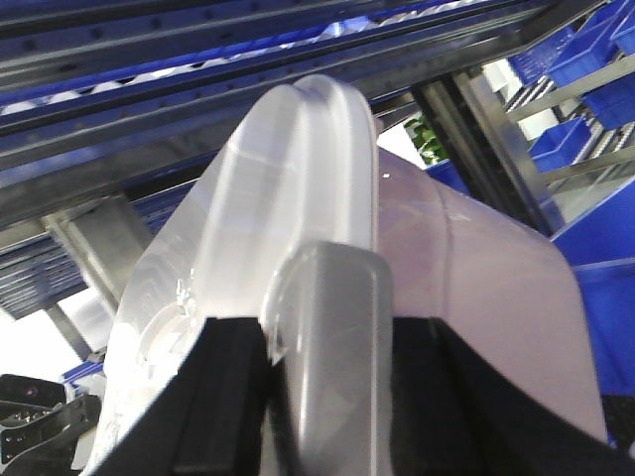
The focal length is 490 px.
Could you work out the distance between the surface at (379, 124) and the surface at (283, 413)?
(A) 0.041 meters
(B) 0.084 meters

(B) 0.084 meters

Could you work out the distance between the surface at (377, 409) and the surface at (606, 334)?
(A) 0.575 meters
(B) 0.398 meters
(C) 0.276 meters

(A) 0.575 meters

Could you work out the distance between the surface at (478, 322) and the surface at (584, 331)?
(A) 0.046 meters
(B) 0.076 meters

(A) 0.046 meters

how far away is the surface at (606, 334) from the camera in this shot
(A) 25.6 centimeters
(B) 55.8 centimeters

(B) 55.8 centimeters

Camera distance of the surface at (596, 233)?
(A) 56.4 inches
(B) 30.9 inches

(B) 30.9 inches

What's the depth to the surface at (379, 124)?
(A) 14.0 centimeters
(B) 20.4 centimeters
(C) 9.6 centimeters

(A) 14.0 centimeters

